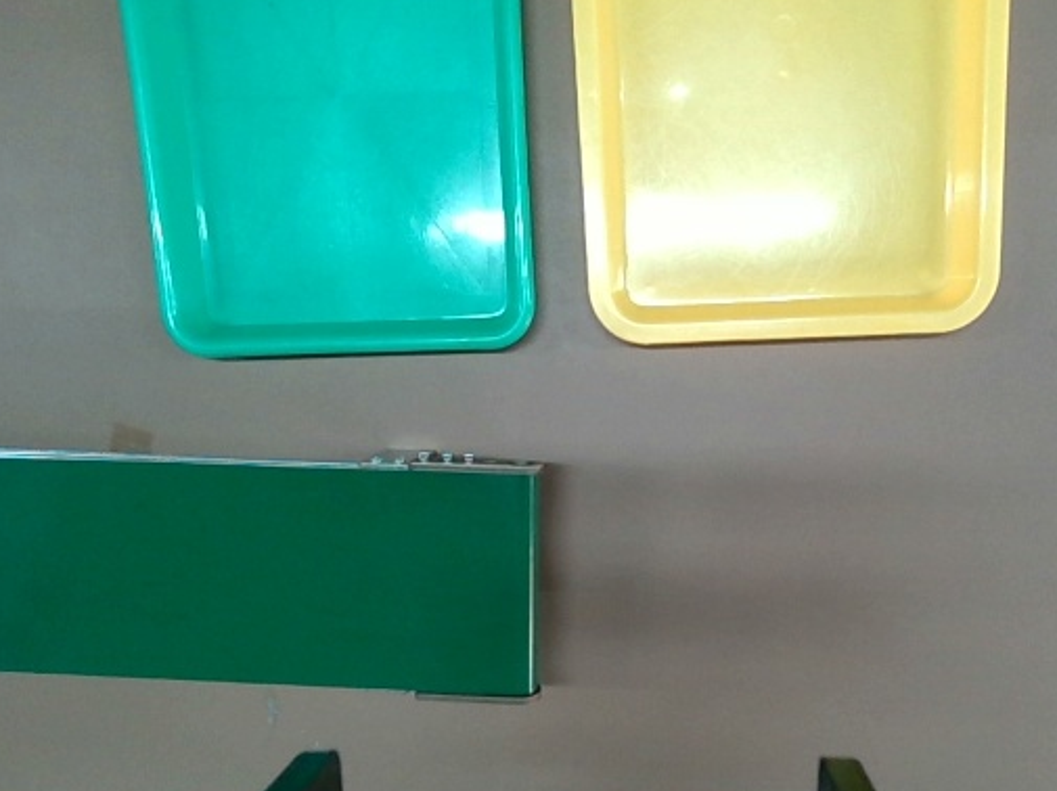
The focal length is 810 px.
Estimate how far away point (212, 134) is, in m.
0.542
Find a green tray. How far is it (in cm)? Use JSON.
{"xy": [331, 122], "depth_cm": 53.8}
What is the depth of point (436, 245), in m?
0.550
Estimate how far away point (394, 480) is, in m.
0.509
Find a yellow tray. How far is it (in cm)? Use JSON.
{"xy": [792, 134], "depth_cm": 53.0}
